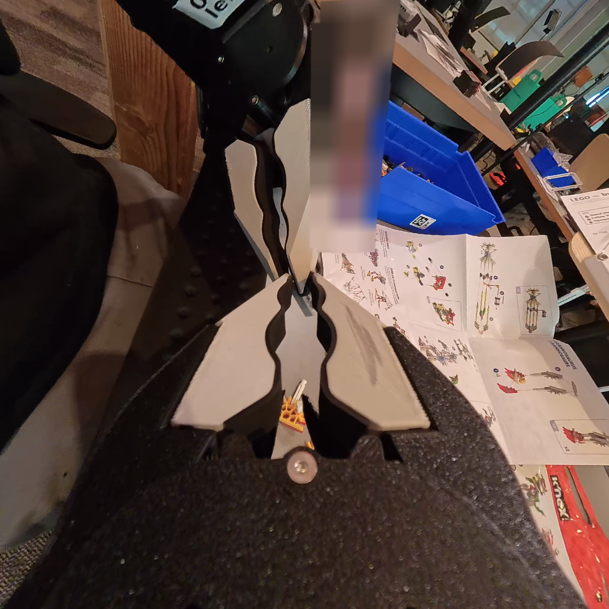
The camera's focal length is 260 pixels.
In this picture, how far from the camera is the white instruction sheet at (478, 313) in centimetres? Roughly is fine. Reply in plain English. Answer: The white instruction sheet at (478, 313) lies at roughly 45 centimetres from the camera.
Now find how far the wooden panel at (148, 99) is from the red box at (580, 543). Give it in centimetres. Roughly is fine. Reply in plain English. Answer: The distance from the red box at (580, 543) to the wooden panel at (148, 99) is 115 centimetres.
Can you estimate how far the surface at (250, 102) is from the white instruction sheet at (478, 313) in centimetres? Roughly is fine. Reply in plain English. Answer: The white instruction sheet at (478, 313) and the surface at (250, 102) sit about 47 centimetres from each other.
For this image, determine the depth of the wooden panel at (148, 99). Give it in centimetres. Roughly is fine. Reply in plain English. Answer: Looking through the camera, the wooden panel at (148, 99) is about 62 centimetres away.
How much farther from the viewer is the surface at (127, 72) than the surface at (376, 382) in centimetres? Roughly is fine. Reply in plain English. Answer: The distance from the camera to the surface at (127, 72) exceeds that to the surface at (376, 382) by 51 centimetres.
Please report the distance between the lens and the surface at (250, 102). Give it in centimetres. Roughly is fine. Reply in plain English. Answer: From where the picture was taken, the surface at (250, 102) is about 15 centimetres away.
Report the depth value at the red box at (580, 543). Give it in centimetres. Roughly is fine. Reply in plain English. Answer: In this image, the depth of the red box at (580, 543) is roughly 35 centimetres.
